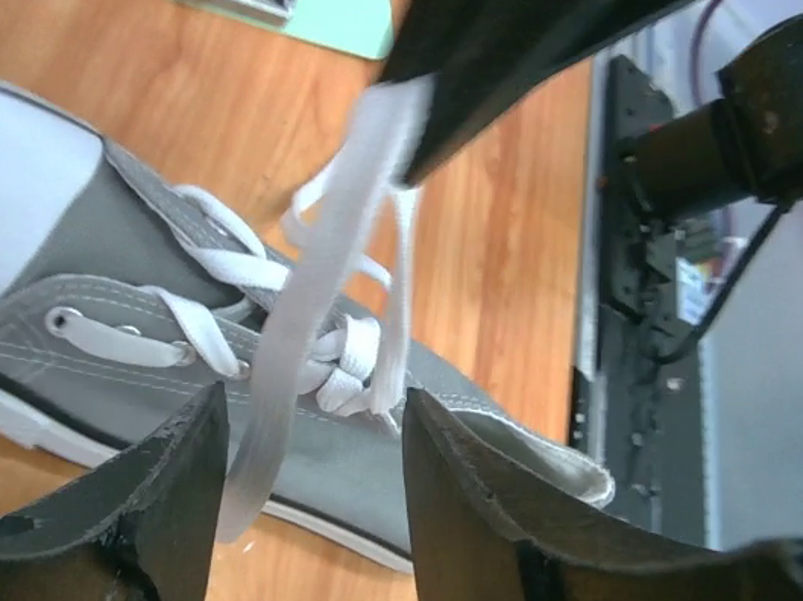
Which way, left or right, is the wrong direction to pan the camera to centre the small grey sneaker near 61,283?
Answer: right
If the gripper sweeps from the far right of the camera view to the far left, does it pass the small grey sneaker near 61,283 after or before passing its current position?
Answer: after
